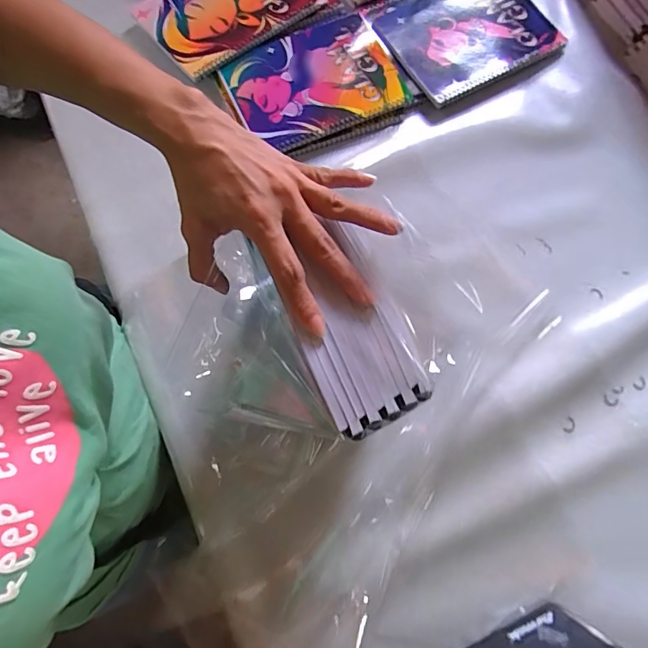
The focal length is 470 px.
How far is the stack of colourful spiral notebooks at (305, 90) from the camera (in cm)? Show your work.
Edge pixels: (235, 116), (391, 54)
Actual span ~ 20.4 cm
Span in pixels = sqrt((391 - 235)**2 + (116 - 54)**2) = 168 px
Distance = focal length * actual span / span in pixels = 470 * 20.4 / 168 = 57.1 cm
